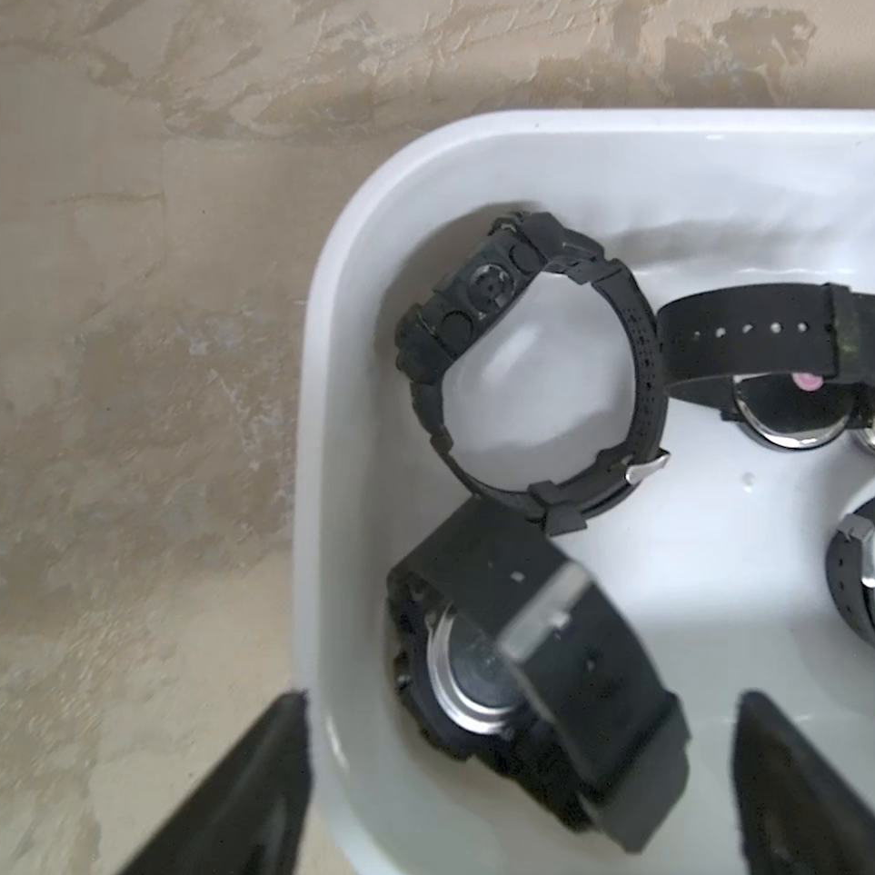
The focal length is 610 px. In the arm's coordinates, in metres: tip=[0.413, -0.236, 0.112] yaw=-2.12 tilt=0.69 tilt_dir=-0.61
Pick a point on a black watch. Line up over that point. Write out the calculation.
Black watch: at (530, 663)
Where the gripper would land: (520, 687)
Offset right in the image ≈ 0.002 m
Offset up in the image ≈ 0.004 m
Image right, in the arm's axes = (cos(yaw), sin(yaw)) = (cos(-2.12), sin(-2.12)) = (-0.522, -0.853)
Image up, in the arm's axes = (-sin(yaw), cos(yaw)) = (0.853, -0.522)
Move = offset right × image right + offset up × image up = 0.002 × (-0.522, -0.853) + 0.004 × (0.853, -0.522) = (0.002, -0.004) m
New position = tip + move = (0.413, -0.236) + (0.002, -0.004) = (0.415, -0.240) m
Distance to move = √(0.002² + (-0.004)²) = 0.004 m
Lined up already (within 0.02 m)? 0.004 < 0.02, so yes
